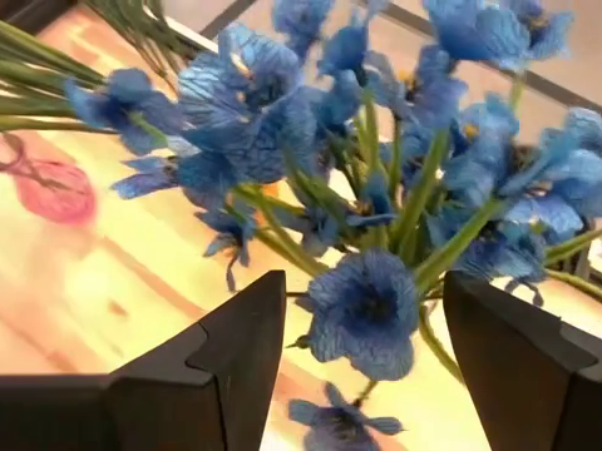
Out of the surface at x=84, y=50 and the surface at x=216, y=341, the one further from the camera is the surface at x=84, y=50.
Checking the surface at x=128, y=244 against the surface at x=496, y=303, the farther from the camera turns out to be the surface at x=128, y=244.
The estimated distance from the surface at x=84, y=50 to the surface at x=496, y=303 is 0.631 m.
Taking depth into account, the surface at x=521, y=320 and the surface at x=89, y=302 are 0.436 m apart.
